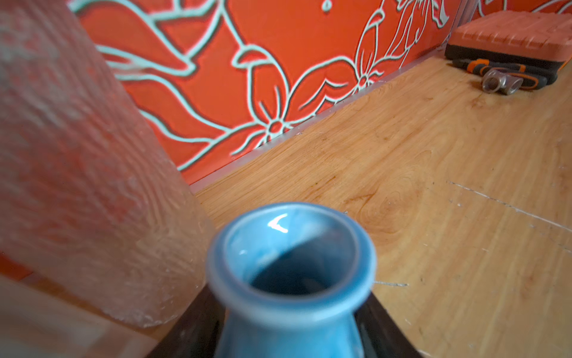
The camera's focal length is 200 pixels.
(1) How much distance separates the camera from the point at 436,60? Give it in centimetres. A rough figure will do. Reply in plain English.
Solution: Along the camera's viewing axis, the point at 436,60 is 47 cm out.
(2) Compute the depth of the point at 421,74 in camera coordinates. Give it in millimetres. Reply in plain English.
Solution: Looking through the camera, the point at 421,74 is about 416 mm away.
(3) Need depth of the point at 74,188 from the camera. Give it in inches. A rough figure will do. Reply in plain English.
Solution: The camera sees the point at 74,188 at a depth of 3 in.
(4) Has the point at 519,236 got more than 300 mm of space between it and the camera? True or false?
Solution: False.
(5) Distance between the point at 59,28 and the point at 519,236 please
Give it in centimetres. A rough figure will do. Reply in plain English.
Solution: The distance separating the point at 59,28 and the point at 519,236 is roughly 30 cm.
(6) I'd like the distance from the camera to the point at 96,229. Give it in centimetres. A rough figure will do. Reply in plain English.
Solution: The point at 96,229 is at a depth of 9 cm.
